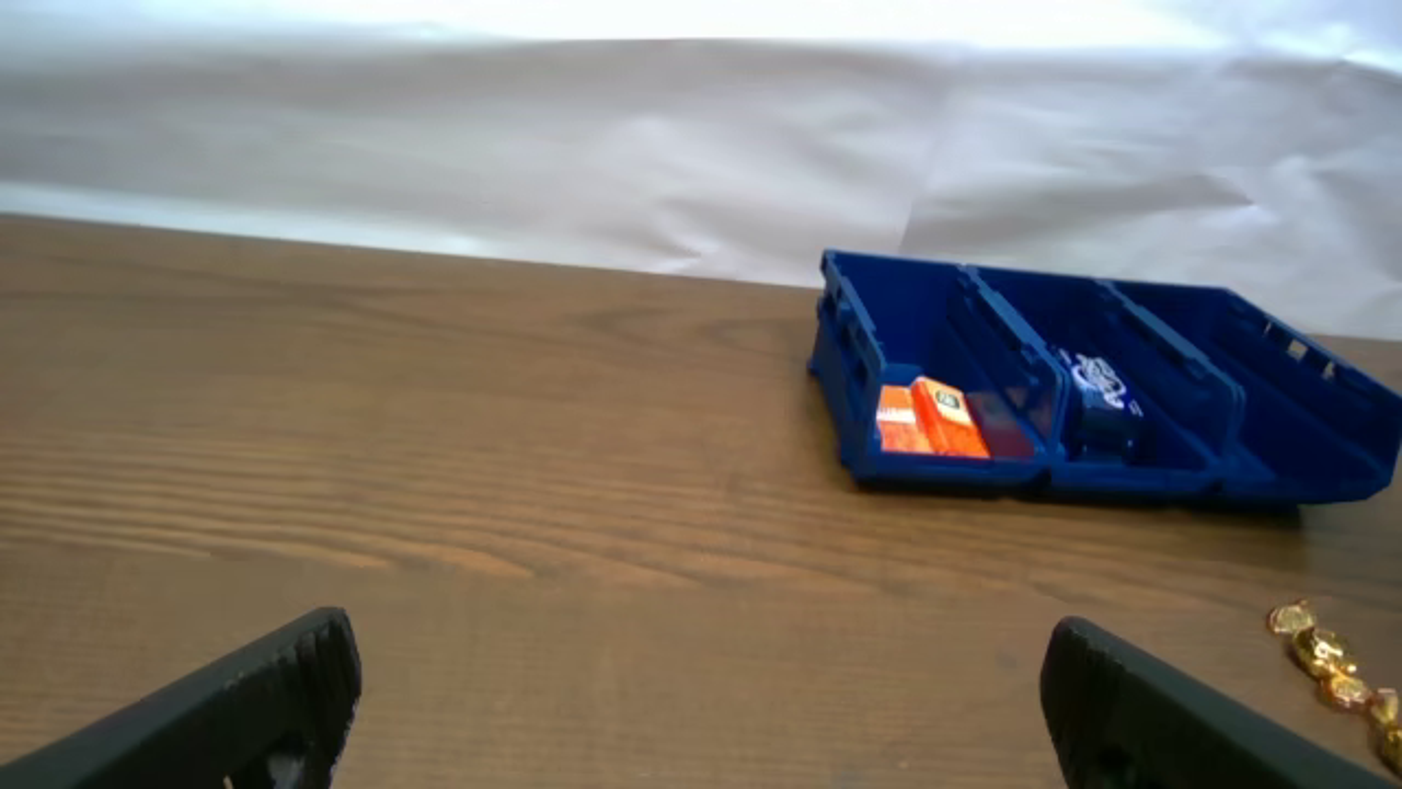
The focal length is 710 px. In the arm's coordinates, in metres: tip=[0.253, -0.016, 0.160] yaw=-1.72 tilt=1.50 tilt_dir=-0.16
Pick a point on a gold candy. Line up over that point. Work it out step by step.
Gold candy: at (1293, 616)
Spot straight below the gripper: below the image
Error right in the image ≈ 0.308 m
Error up in the image ≈ 0.198 m
Image right, in the arm's axes = (cos(yaw), sin(yaw)) = (cos(-1.72), sin(-1.72)) = (-0.149, -0.989)
Image up, in the arm's axes = (-sin(yaw), cos(yaw)) = (0.989, -0.149)
Move = error right * image right + error up * image up = 0.308 * (-0.149, -0.989) + 0.198 * (0.989, -0.149) = (0.150, -0.334) m
New position = tip + move = (0.253, -0.016) + (0.150, -0.334) = (0.403, -0.350) m
Distance to move = sqrt(0.150^2 + (-0.334)^2) = 0.366 m
Lined up already (within 0.02 m)? 0.366 >= 0.02, so no
